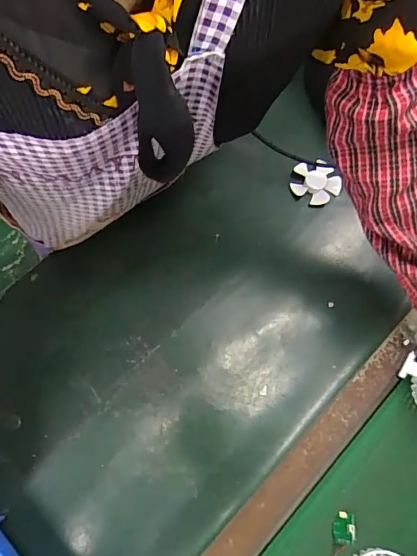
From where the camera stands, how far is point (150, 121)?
0.838ft

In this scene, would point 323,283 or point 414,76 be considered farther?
point 323,283

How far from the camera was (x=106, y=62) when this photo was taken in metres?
0.242

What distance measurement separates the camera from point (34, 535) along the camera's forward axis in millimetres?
463

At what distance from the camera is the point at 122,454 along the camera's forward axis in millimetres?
504

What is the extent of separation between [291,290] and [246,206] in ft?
0.451

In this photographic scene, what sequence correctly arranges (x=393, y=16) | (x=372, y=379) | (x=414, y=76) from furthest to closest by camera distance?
(x=372, y=379) → (x=414, y=76) → (x=393, y=16)

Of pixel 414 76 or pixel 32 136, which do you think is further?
pixel 414 76

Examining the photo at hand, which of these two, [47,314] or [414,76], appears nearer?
[414,76]

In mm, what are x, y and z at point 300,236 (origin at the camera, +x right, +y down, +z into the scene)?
(133, -60, 617)

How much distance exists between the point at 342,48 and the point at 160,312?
1.181ft

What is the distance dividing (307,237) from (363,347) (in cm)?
17.4

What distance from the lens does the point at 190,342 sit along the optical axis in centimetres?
54.7

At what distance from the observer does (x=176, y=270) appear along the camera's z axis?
580 millimetres

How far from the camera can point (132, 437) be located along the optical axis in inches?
20.13

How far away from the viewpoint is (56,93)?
23.6cm

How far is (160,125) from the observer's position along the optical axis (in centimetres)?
25.6

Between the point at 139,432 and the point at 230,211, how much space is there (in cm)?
31.8

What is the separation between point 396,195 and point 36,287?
444mm

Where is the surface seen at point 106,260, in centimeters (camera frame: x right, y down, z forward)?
(-13.7, -2.3, 57.8)

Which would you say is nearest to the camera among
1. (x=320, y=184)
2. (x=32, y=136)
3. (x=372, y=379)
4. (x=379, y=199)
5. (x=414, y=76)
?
(x=32, y=136)

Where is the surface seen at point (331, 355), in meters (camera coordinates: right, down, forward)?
(0.154, 0.097, 0.536)

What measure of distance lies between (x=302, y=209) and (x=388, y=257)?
0.622ft
